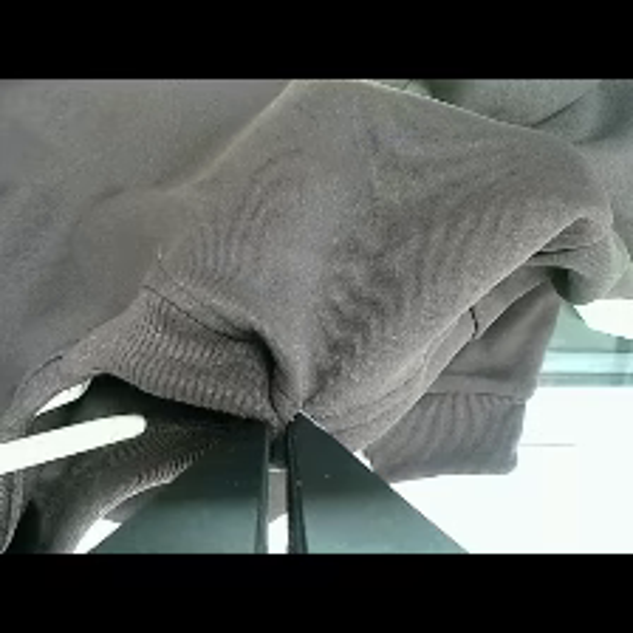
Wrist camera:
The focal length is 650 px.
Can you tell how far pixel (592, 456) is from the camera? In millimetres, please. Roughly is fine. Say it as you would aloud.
four hundred thirty-one millimetres
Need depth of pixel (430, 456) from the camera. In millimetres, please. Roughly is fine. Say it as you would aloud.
four hundred nine millimetres
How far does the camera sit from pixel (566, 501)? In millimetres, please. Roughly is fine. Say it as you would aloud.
four hundred thirty-nine millimetres
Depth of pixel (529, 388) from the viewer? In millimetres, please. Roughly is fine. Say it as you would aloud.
three hundred ninety-six millimetres
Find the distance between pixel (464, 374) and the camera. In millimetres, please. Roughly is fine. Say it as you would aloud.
three hundred ninety-six millimetres
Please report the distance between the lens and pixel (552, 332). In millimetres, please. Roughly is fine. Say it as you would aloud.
three hundred ninety-five millimetres
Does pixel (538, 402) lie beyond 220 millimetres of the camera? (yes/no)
yes
